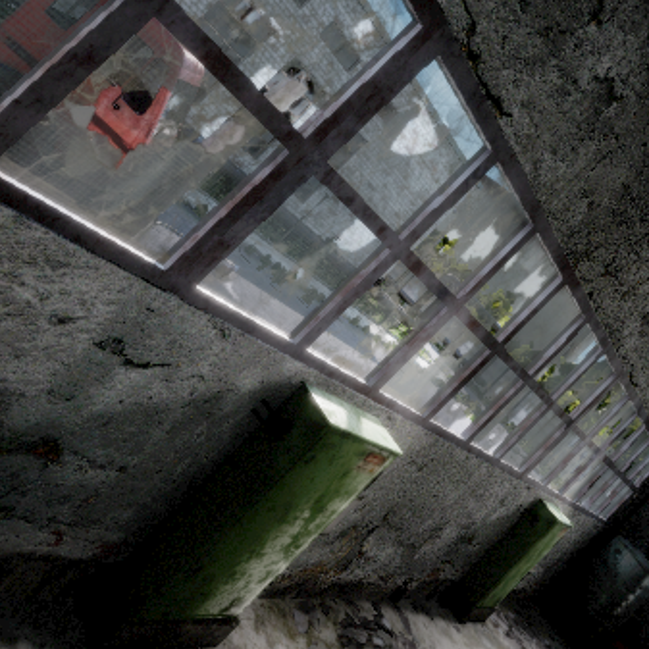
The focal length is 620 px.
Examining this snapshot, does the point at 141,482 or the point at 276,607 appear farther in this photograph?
the point at 276,607

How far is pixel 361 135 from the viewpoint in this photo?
3436cm

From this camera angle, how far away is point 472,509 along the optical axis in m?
9.86

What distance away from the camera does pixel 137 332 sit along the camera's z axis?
167 inches

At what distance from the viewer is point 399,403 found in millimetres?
6653

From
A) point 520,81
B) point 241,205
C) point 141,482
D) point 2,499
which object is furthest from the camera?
point 141,482

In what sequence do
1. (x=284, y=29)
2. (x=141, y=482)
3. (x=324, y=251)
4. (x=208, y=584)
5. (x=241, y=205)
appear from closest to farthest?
(x=241, y=205)
(x=141, y=482)
(x=208, y=584)
(x=284, y=29)
(x=324, y=251)

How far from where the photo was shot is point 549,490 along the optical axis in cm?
1172

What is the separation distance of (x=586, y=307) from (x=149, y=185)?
6.89 meters

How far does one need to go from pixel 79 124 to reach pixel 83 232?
583cm

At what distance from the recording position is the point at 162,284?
162 inches

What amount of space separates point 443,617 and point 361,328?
61.7ft

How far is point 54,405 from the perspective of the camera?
4.33 meters

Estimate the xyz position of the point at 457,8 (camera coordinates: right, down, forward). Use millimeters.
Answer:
(849, -2038, 3624)

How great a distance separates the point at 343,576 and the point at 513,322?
4.09 metres

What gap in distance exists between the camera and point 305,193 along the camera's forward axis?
3649 centimetres

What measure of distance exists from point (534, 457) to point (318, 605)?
4.03m

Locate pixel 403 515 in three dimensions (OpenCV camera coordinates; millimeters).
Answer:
(1106, 2406, 8494)

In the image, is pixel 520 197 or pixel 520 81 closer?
pixel 520 81

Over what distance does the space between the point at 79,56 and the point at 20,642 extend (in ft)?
13.8

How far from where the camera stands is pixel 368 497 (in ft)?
24.9

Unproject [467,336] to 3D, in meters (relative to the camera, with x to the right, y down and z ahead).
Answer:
(13.66, 0.90, 57.65)

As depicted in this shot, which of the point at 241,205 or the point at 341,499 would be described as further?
the point at 341,499
